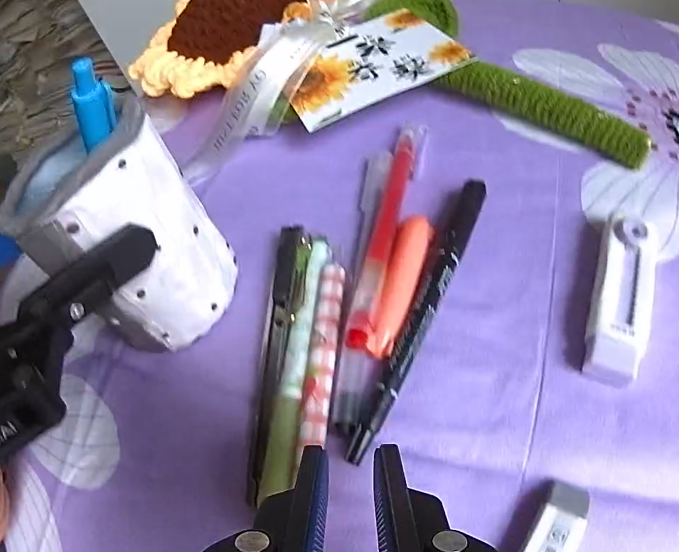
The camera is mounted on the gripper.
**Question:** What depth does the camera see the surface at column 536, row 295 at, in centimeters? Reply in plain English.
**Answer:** The distance from the camera to the surface at column 536, row 295 is 16.4 cm.

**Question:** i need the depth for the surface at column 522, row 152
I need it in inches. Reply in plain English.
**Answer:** The surface at column 522, row 152 lies at roughly 8.4 in from the camera.

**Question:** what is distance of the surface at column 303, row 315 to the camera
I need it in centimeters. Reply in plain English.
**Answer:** In this image, the depth of the surface at column 303, row 315 is roughly 17.5 cm.

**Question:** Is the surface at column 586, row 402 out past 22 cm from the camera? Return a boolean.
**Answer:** False

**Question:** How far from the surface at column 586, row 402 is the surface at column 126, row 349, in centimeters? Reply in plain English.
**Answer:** The surface at column 126, row 349 and the surface at column 586, row 402 sit about 20.9 cm from each other.

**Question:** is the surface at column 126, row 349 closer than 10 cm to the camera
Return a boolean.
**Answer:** False

